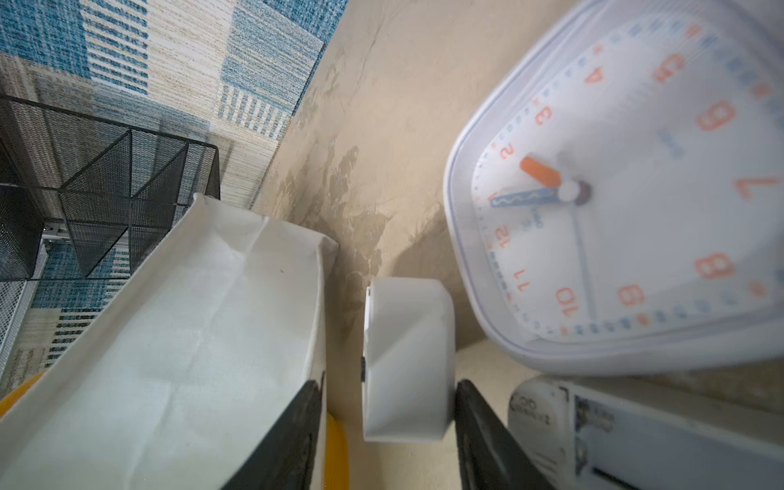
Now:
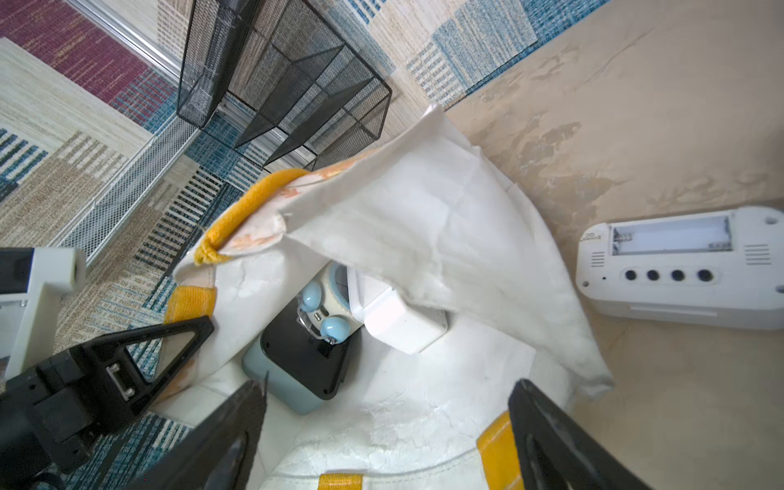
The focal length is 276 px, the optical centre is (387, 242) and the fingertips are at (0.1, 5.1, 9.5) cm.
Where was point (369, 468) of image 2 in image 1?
out of view
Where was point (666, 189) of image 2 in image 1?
[417, 222]
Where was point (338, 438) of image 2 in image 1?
out of view
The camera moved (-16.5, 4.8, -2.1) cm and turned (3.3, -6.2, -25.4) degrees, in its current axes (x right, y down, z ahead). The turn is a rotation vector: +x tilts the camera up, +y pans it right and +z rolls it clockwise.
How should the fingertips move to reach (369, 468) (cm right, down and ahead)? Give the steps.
Same point in image 1: out of view, so can't triangulate
Estimated depth ≈ 22.3 cm
Right of the camera ≈ -1.5 cm
Down from the camera ≈ 17.1 cm
From the fingertips = (right, down, depth) - fingertips = (-1.5, 17.1, 22.3) - (0.1, 5.1, 9.5) = (-1.6, 12.0, 12.8) cm
Would closing now pinch that exact spot? no
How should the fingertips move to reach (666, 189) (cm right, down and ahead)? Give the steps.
Same point in image 1: (417, 222)
Lens distortion: small
With the camera's turn undone = (417, 222) rotated by (-3.3, 6.2, 25.4) degrees = (449, 259)
Parallax in x = 449 - 666 = -217 px
Pixels from centre = 449 - 387 = 62 px
Depth = (focal length * move right - pixels from centre * move ahead) / parallax = (276 * (-16.5) - 62 * (-2.1)) / (-217) = (-4554 - (-130.2)) / (-217) = -4423.8 / (-217) = 20.4 cm
Right of the camera ≈ 20.7 cm
Down from the camera ≈ -3.7 cm
From the fingertips = (right, down, depth) - fingertips = (20.7, -3.7, 20.4) - (0.1, 5.1, 9.5) = (20.6, -8.8, 10.9) cm
Would closing now pinch that exact spot? no
